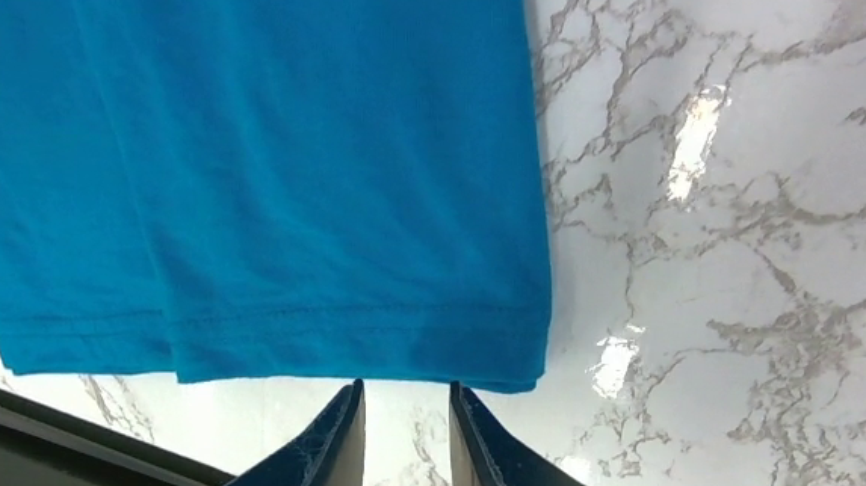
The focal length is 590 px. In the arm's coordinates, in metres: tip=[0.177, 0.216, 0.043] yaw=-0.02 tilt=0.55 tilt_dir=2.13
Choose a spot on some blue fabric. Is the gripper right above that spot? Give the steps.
Blue fabric: at (222, 165)
Going straight down, the gripper lands at: (436, 350)
Gap right in the image: about -0.065 m
Gap up in the image: about 0.051 m
Image right, in the arm's axes = (cos(yaw), sin(yaw)) = (cos(-0.02), sin(-0.02)) = (1.000, -0.020)
Image up, in the arm's axes = (-sin(yaw), cos(yaw)) = (0.020, 1.000)
Move = gap right * image right + gap up * image up = -0.065 * (1.000, -0.020) + 0.051 * (0.020, 1.000) = (-0.064, 0.052) m
Target = tip + move = (0.177, 0.216) + (-0.064, 0.052) = (0.113, 0.268) m
Length of the move = sqrt((-0.064)^2 + 0.052^2) = 0.082 m
Lined up (within 0.02 m)? 0.082 >= 0.02, so no
